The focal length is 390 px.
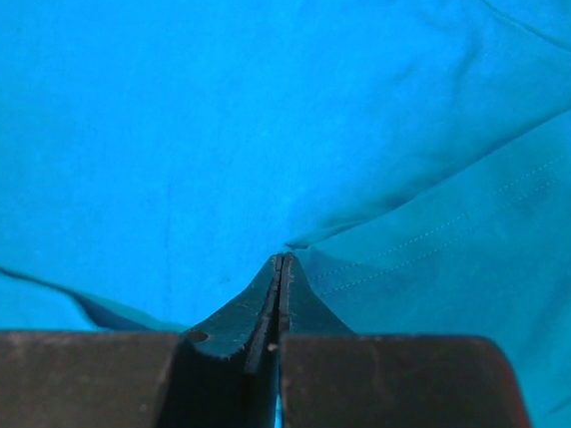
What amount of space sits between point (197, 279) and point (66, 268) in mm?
69

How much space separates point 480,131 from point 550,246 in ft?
0.18

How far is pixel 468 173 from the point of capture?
0.506 ft

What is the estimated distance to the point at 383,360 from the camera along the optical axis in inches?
1.26

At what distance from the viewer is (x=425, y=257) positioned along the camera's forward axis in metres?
0.16

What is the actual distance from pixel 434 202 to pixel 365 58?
0.210 feet

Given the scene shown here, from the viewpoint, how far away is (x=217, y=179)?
175 mm

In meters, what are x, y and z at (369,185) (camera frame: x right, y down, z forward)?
(0.035, -0.012, 0.164)

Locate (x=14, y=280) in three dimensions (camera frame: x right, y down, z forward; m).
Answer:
(-0.139, 0.034, 0.203)

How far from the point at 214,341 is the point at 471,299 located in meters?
0.13

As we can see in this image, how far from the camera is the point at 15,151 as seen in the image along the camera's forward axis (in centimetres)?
19.1

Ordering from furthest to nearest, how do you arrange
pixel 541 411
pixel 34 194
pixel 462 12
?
1. pixel 34 194
2. pixel 541 411
3. pixel 462 12

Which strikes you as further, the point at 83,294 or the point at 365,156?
the point at 83,294

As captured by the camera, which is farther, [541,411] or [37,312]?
[37,312]

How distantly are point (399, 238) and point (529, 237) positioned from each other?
5.1 centimetres

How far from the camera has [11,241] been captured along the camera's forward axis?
200mm

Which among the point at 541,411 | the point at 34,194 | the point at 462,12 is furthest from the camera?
the point at 34,194

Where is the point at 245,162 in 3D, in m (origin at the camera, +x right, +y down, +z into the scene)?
(-0.017, -0.023, 0.172)

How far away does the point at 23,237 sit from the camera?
19.9 centimetres

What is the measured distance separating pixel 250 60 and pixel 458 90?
85 mm

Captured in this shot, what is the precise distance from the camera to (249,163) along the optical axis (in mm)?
171

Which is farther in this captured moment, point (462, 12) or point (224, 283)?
point (224, 283)

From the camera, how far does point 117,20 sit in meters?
0.17
